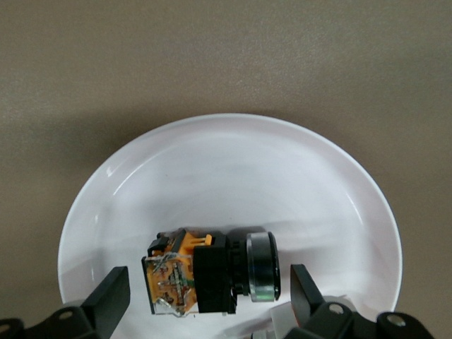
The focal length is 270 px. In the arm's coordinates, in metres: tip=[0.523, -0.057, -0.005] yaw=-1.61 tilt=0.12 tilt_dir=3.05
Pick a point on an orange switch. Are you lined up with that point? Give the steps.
Orange switch: at (201, 272)
Going straight down, the gripper lands at: (209, 270)
Error right in the image: about -0.002 m
Error up in the image: about 0.016 m
Image right, in the arm's axes = (cos(yaw), sin(yaw)) = (cos(-1.61), sin(-1.61)) = (-0.039, -0.999)
Image up, in the arm's axes = (-sin(yaw), cos(yaw)) = (0.999, -0.039)
Move = error right * image right + error up * image up = -0.002 * (-0.039, -0.999) + 0.016 * (0.999, -0.039) = (0.016, 0.001) m
Target = tip + move = (0.523, -0.057) + (0.016, 0.001) = (0.539, -0.056) m
Length of the move = sqrt(0.016^2 + 0.001^2) = 0.016 m
Lined up (within 0.02 m)? 0.016 < 0.02, so yes
